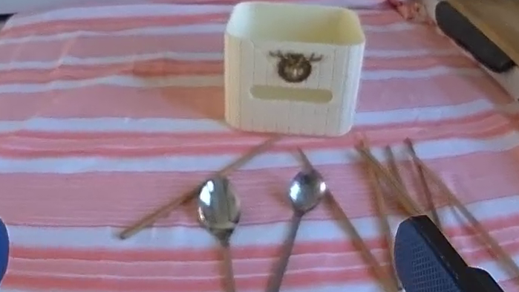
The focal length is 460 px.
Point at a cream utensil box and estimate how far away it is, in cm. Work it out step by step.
Location: (292, 60)
Opposite edges: (224, 64), (360, 73)
Apparent span = √((360 - 224)² + (73 - 64)²) = 136 px
True span ≈ 15.7 cm
Depth = focal length × true span / apparent span = 460 × 15.7 / 136 = 53.1 cm
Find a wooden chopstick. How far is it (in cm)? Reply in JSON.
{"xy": [491, 244], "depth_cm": 36.8}
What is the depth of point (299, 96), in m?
0.521
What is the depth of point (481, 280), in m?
0.076
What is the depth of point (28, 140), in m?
0.545
